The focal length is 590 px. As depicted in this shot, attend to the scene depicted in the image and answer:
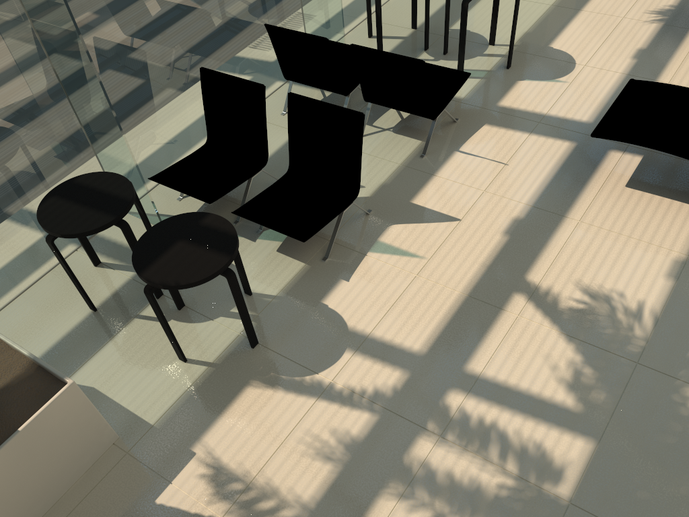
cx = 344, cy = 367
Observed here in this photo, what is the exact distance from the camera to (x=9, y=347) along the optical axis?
3572 mm

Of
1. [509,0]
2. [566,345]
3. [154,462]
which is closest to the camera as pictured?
[154,462]

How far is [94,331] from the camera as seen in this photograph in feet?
14.5

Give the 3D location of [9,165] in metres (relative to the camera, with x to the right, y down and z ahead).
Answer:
(-2.42, -1.46, 4.24)

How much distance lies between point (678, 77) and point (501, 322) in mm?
3645

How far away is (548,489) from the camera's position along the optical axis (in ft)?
11.0

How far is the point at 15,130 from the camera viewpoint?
4169 mm

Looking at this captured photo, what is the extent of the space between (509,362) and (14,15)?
3.99 m

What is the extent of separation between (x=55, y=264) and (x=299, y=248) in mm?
2047

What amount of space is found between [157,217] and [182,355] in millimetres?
1525

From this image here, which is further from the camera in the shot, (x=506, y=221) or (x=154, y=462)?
(x=506, y=221)

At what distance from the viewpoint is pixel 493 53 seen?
628cm

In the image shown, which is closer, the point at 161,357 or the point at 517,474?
the point at 517,474

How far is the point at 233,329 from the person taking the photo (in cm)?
430

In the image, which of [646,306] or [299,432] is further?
[646,306]

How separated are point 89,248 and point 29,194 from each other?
561mm

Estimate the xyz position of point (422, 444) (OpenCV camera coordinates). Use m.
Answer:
(0.48, 0.47, 3.60)

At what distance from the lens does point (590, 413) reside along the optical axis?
362cm

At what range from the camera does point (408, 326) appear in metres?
4.16

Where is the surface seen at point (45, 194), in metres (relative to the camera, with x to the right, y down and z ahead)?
(-2.32, -1.34, 4.56)

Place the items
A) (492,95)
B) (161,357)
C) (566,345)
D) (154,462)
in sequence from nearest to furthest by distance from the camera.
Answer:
(154,462) → (566,345) → (161,357) → (492,95)

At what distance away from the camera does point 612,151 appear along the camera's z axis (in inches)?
202

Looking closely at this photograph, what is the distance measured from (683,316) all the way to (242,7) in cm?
462
